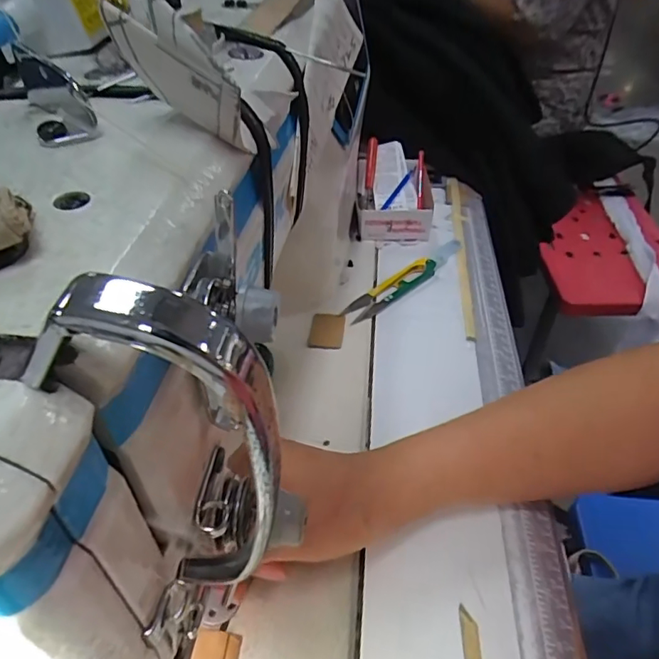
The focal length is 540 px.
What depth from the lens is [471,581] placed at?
28.3 centimetres

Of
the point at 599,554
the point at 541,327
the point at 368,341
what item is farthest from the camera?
the point at 541,327

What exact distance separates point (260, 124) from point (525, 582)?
260 mm

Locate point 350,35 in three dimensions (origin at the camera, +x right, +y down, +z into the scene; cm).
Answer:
(1.0, -13.9, 25.5)

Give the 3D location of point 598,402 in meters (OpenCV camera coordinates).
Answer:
(0.149, 0.040, 0.298)

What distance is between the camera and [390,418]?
1.372ft

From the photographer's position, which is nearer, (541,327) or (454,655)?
(454,655)

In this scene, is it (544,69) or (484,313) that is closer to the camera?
(484,313)

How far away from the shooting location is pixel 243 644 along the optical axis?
0.860ft

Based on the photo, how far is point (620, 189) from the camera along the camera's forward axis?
1.15m

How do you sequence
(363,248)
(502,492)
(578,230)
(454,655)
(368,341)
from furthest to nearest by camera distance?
(578,230), (363,248), (368,341), (502,492), (454,655)

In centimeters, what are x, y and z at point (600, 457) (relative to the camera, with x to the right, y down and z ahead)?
(15.1, 7.1, 30.1)

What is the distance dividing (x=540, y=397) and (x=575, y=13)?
107.3 centimetres

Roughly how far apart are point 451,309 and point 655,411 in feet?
0.57

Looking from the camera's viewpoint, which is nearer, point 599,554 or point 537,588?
point 537,588

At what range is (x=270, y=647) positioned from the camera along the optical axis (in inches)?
10.31

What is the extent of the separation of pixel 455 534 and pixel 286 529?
0.521 feet

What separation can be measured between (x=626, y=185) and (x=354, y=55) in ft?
3.63

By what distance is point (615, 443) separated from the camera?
0.987 feet

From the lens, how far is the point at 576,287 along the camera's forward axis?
3.298ft

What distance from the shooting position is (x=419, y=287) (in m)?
0.46

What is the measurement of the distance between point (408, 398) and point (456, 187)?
27.2cm

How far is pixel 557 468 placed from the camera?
296mm
